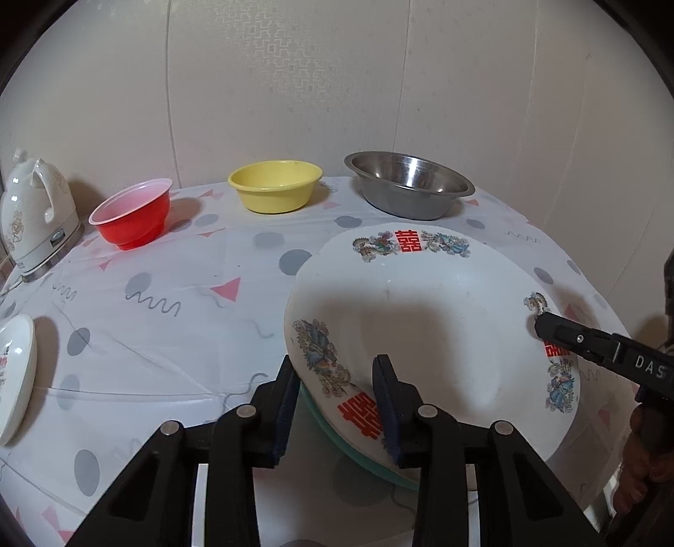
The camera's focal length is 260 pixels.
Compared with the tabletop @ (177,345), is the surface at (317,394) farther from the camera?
No.
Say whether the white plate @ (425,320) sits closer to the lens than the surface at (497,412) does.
No.
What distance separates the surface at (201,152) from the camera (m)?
0.341 m.
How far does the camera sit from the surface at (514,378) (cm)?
13.2 cm.
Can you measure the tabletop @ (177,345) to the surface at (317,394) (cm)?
11.6 cm.
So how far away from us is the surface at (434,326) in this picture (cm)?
17.3 cm.
